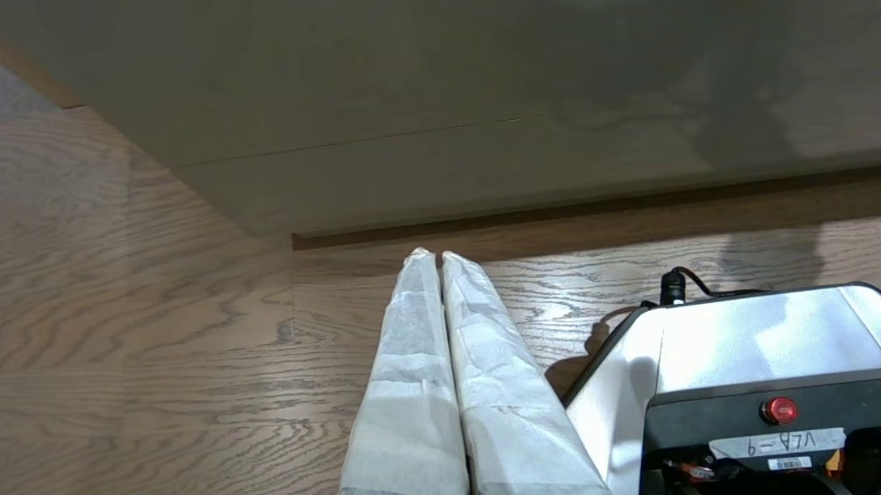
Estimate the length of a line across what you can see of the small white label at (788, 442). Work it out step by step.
True span ≈ 13.4 cm
Opposite edges: (711, 450), (844, 437)
Span in the image = √((844 − 711)² + (450 − 437)²) = 134 px
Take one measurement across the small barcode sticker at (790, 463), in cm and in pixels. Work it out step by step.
True span ≈ 4.3 cm
Opposite edges: (768, 465), (810, 462)
Span in the image = √((810 − 768)² + (465 − 462)²) = 42 px
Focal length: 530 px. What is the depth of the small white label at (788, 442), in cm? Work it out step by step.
Distance = focal length × true span ÷ span in the image = 530 × 13.4 ÷ 134 = 53.0 cm
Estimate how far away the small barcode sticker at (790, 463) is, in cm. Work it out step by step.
Distance = focal length × true span ÷ span in the image = 530 × 4.3 ÷ 42 = 54.3 cm
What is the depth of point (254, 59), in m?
0.41
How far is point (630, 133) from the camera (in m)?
0.59
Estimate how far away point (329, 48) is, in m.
0.41
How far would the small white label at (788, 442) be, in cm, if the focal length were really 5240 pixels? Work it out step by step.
Distance = focal length × true span ÷ span in the image = 5240 × 13.4 ÷ 134 = 524.0 cm
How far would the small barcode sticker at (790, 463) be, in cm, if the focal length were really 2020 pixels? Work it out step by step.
Distance = focal length × true span ÷ span in the image = 2020 × 4.3 ÷ 42 = 206.8 cm
